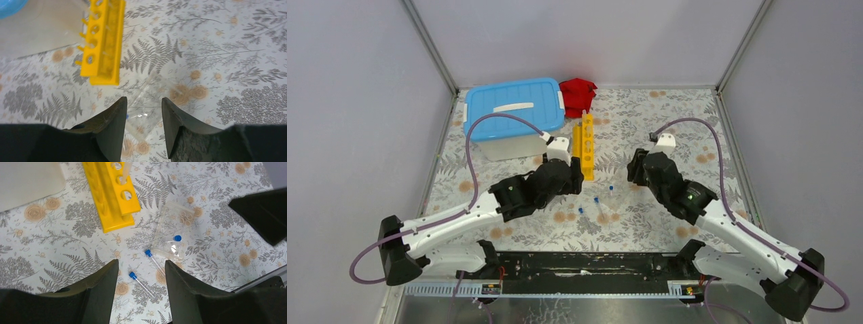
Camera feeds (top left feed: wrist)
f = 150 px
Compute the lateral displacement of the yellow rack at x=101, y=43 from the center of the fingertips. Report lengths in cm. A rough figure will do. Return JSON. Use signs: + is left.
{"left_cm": 8}

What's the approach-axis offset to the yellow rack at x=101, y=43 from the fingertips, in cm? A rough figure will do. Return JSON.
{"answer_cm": 16}

